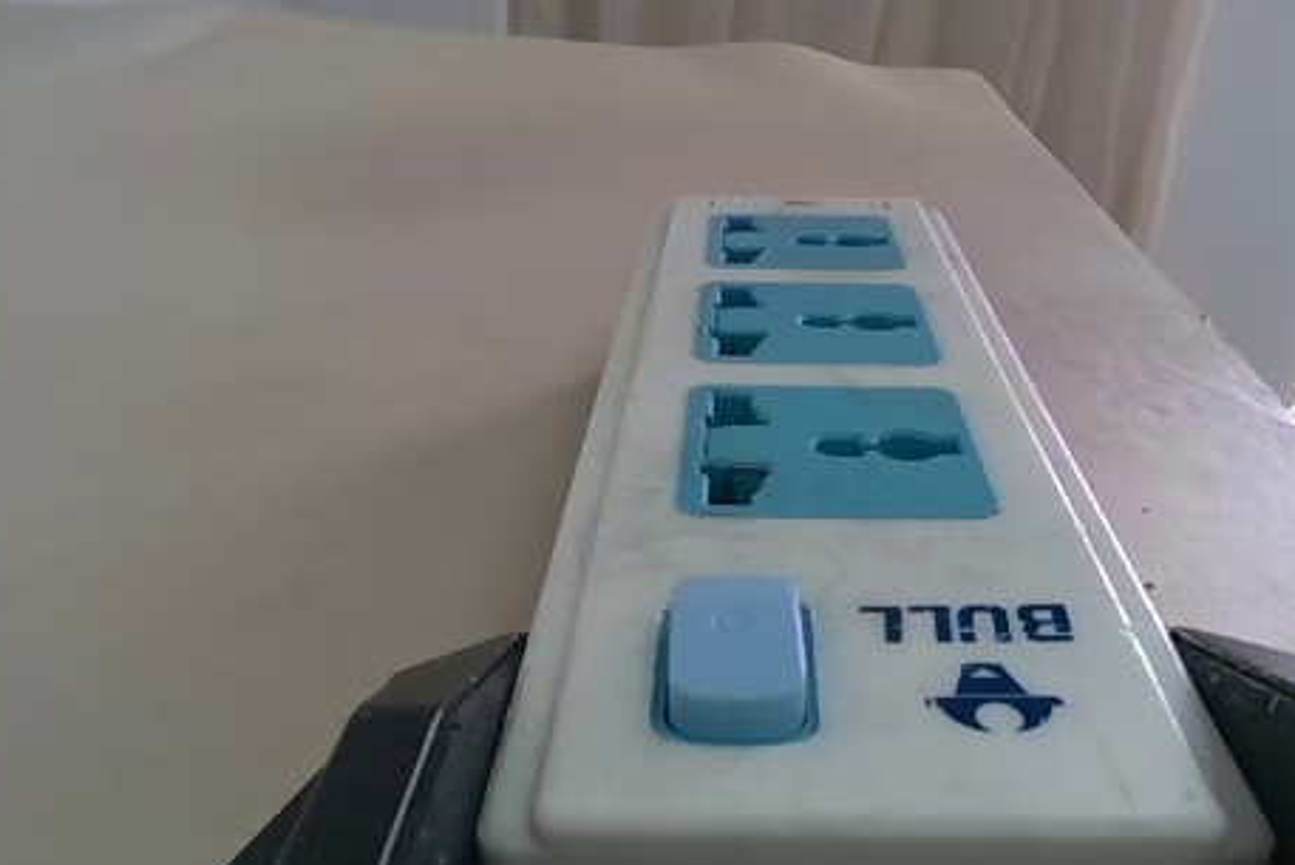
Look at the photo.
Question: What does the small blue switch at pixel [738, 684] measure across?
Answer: 1.1 centimeters

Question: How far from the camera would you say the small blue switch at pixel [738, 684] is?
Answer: 8.6 centimeters

